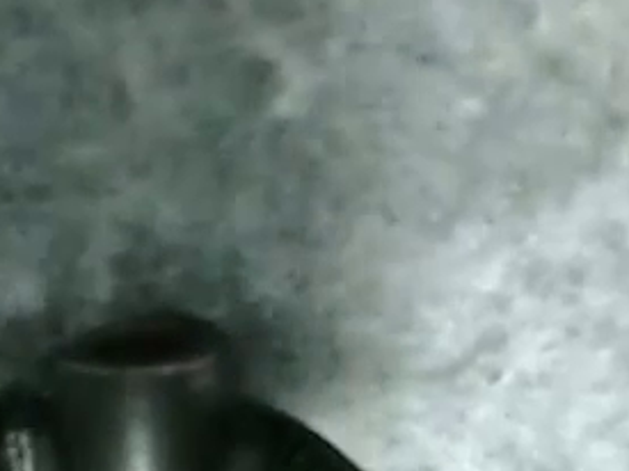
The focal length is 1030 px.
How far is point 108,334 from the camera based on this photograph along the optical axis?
4.55 inches

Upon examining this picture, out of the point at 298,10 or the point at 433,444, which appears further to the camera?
the point at 433,444

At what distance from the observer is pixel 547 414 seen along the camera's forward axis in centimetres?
12.8

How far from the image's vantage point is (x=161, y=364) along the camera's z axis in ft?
0.362

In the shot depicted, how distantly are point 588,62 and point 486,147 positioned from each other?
0.045 ft

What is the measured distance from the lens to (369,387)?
0.405 ft

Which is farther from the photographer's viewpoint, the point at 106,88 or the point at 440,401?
the point at 440,401

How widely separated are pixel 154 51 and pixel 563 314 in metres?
0.056

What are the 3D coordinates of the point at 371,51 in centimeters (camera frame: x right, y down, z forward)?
(0.6, -1.9, 10.9)

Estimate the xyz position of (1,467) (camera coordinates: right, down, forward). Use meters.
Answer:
(-0.033, 0.025, 0.108)

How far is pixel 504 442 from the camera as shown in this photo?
12.9cm

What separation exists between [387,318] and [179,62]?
0.038m

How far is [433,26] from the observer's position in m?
0.109

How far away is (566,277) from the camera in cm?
12.2

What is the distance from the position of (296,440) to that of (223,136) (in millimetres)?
37

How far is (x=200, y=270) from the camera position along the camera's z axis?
0.115m

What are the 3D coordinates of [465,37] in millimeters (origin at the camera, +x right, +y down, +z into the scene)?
(16, -21, 110)

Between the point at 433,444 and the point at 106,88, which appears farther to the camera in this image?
the point at 433,444

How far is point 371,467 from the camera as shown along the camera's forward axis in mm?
127

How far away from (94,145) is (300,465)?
0.042 meters

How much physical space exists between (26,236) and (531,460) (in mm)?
67
